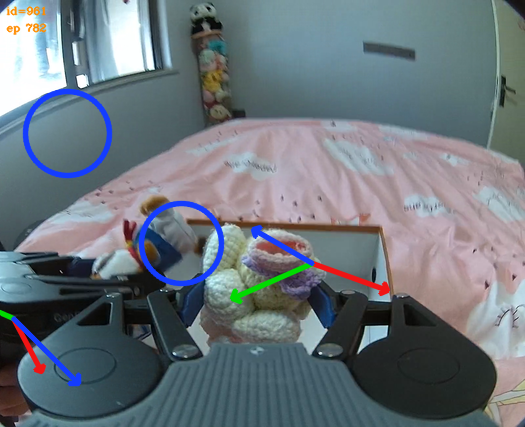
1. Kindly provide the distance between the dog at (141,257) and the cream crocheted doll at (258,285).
95mm
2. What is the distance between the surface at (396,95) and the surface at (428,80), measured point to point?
313mm
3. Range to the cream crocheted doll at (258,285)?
118mm
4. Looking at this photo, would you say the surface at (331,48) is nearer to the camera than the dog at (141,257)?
no
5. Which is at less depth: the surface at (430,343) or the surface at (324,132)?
the surface at (430,343)
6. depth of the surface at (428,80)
1319mm
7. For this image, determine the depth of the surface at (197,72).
1875mm
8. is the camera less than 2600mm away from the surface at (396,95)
yes
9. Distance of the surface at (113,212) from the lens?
585mm
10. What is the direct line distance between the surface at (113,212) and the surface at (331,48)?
1892mm
